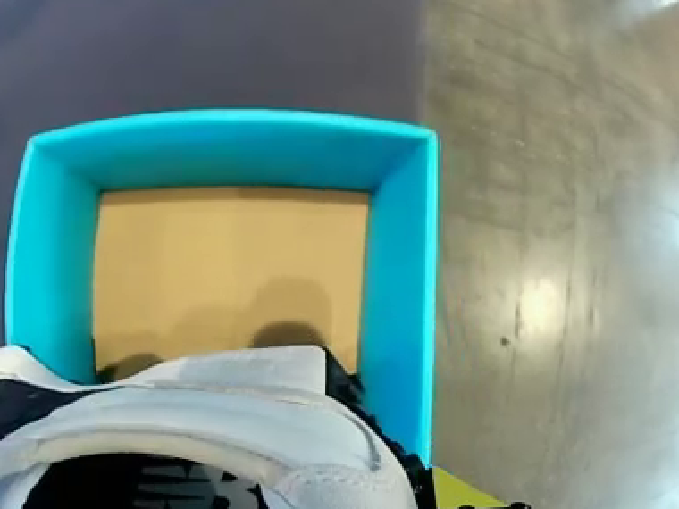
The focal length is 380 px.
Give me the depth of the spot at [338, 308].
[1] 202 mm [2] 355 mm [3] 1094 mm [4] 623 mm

2

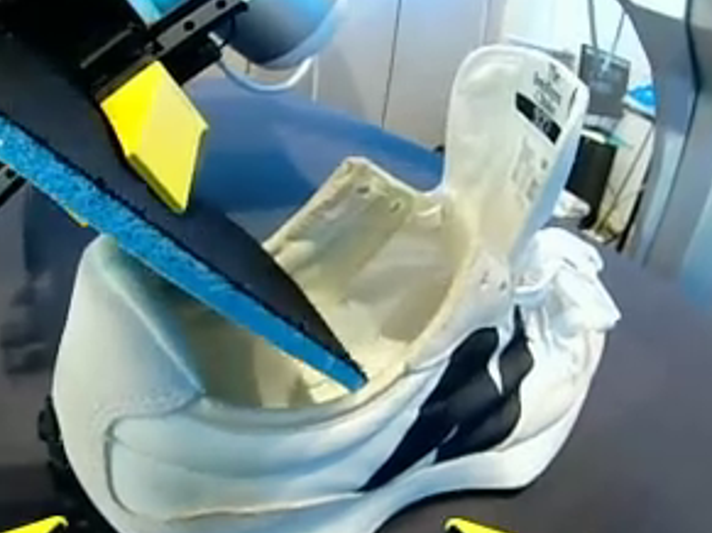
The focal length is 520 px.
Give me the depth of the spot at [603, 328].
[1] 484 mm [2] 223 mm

2

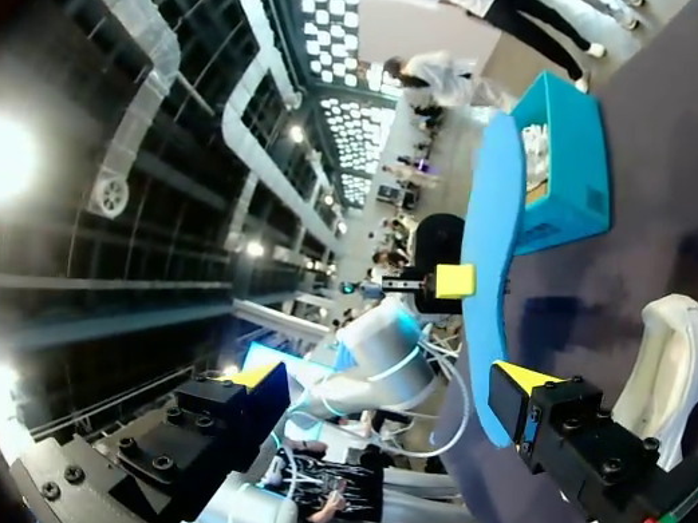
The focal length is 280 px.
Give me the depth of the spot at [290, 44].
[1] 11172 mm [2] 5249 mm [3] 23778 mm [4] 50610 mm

2

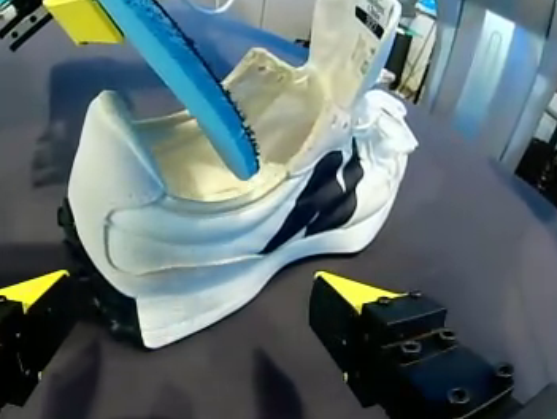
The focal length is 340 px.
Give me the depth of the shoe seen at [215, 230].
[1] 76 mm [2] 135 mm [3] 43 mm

2

